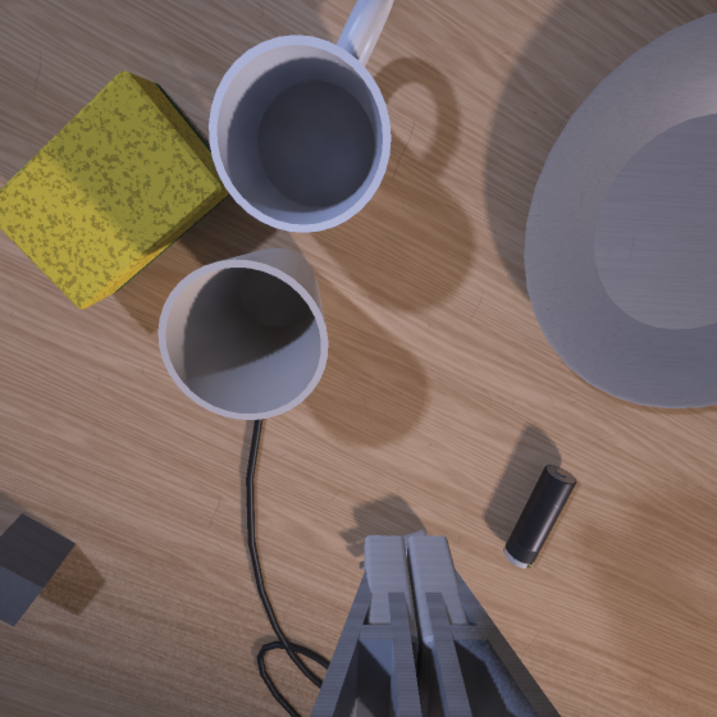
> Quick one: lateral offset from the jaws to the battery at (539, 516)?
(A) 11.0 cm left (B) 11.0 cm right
B
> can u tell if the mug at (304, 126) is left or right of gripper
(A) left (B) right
A
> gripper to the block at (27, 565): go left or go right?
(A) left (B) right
A
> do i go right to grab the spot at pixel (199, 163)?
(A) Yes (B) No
B
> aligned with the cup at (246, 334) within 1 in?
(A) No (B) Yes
A
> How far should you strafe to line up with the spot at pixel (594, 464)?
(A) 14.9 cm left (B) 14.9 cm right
B
